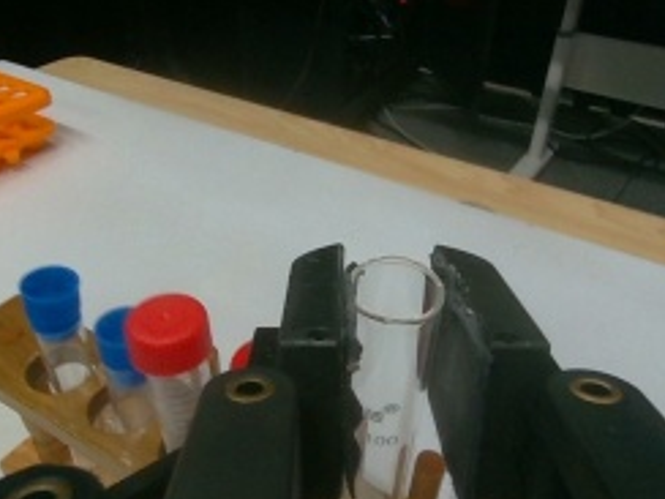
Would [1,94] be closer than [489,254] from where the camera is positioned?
No

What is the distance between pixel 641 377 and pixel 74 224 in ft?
1.201

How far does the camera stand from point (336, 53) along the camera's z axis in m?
1.644

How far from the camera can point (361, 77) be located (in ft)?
6.276

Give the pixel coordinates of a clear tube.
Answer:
[388, 391]

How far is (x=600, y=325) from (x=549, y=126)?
149.4 centimetres

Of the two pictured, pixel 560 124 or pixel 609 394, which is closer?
pixel 609 394

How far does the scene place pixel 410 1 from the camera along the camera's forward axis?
2113mm

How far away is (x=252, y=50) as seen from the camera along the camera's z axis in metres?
1.680

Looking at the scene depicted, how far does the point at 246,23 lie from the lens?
1640mm

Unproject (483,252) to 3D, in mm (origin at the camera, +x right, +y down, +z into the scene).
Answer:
(100, 2, 392)

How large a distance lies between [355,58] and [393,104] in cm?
34.5

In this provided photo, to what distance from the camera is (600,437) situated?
63 mm

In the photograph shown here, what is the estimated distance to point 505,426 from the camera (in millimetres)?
78

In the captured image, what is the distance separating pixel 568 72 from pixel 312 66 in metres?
0.706

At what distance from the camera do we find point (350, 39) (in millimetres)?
1766

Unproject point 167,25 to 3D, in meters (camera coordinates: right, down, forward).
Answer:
(-0.471, -0.639, 1.705)

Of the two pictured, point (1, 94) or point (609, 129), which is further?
point (609, 129)
